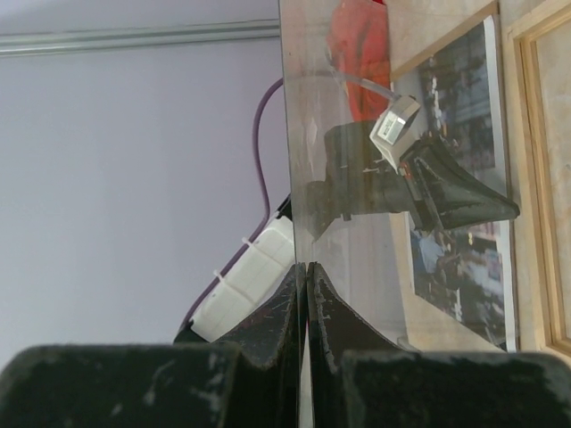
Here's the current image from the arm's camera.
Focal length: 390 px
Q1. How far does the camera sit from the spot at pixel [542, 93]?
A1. 35.2 cm or so.

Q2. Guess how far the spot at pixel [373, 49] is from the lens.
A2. 70.1 cm.

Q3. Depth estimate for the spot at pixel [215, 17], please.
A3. Looks like 83.5 cm.

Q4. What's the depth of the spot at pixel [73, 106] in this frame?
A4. I'd say 83.5 cm.

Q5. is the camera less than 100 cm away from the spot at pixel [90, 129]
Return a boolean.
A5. true

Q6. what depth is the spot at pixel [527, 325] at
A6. Estimated at 41.8 cm.

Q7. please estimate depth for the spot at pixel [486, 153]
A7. The depth is 44.5 cm.

